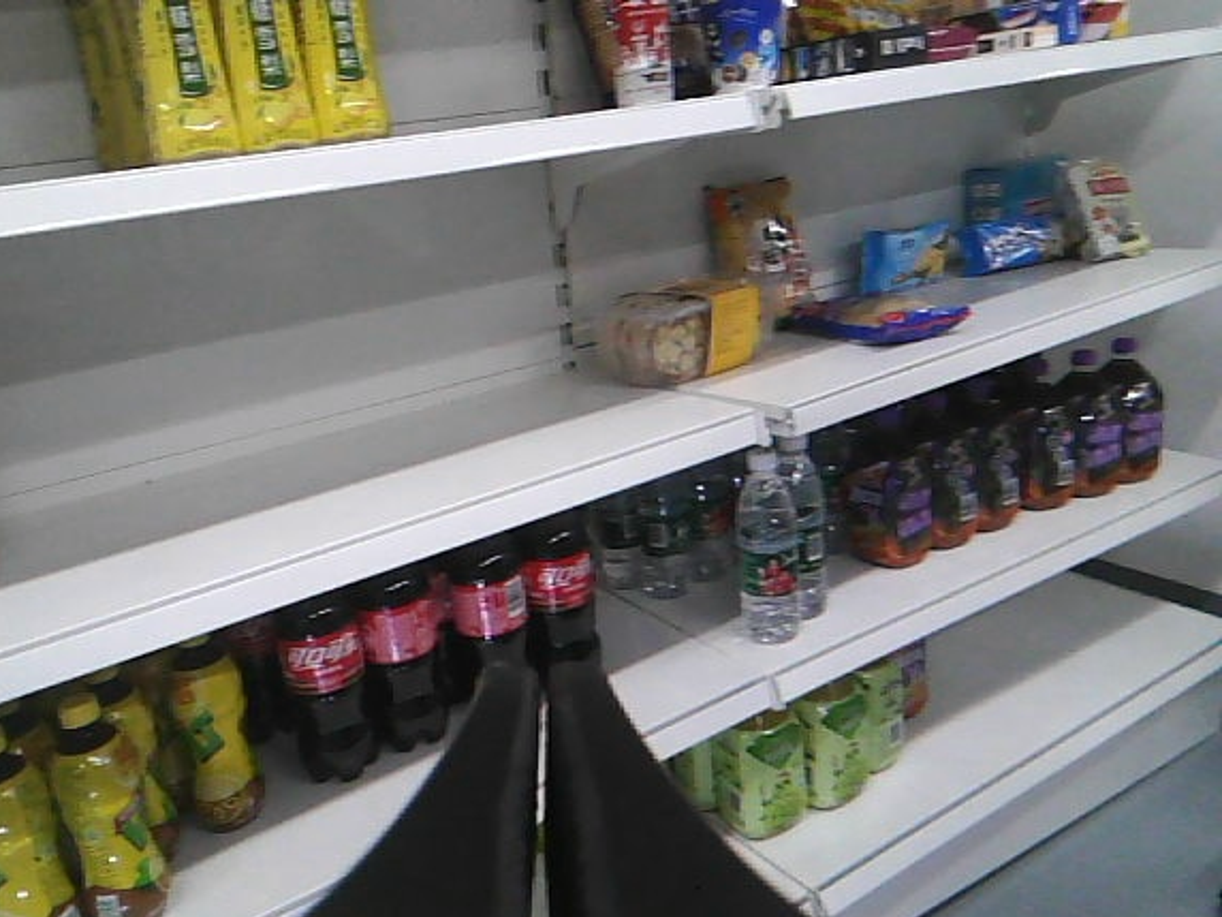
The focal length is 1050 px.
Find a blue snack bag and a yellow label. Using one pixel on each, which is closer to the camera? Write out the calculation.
Blue snack bag: at (902, 261), depth ≈ 146.4 cm
Yellow label: at (270, 90), depth ≈ 80.9 cm
Depths: 80.9 < 146.4
Closer: yellow label
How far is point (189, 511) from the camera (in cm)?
95.4
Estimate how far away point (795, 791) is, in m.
1.26
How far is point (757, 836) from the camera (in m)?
1.25
